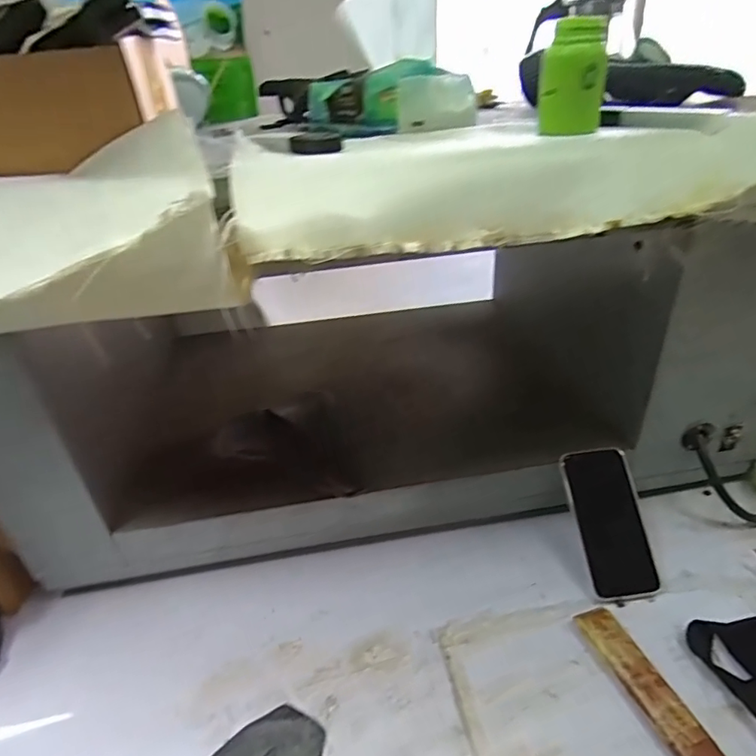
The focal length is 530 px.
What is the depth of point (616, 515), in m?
0.588
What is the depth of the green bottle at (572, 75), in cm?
43.3
